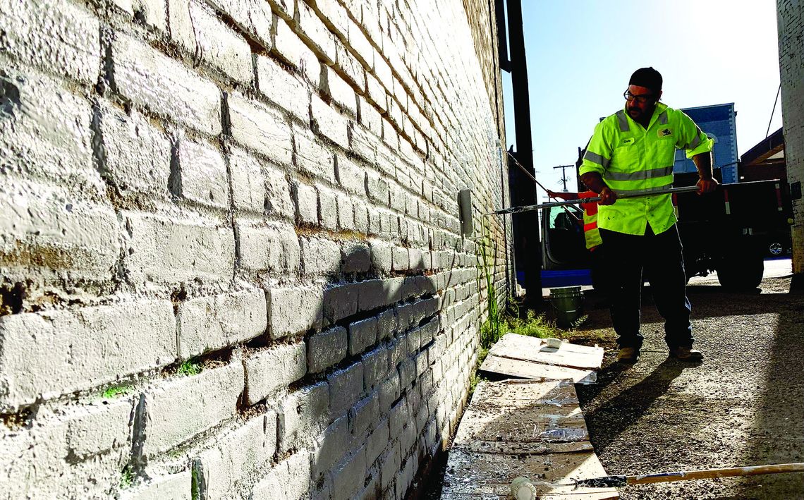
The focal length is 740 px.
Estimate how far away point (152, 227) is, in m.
1.748
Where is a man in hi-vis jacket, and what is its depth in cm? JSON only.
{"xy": [647, 217], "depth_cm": 436.8}
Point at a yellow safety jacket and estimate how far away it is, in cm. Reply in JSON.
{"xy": [641, 165], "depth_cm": 443.9}
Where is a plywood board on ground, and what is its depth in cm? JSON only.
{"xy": [547, 352], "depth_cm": 466.1}
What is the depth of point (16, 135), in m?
1.586
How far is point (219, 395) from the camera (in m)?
1.851
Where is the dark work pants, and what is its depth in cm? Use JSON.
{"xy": [659, 279], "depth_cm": 443.6}
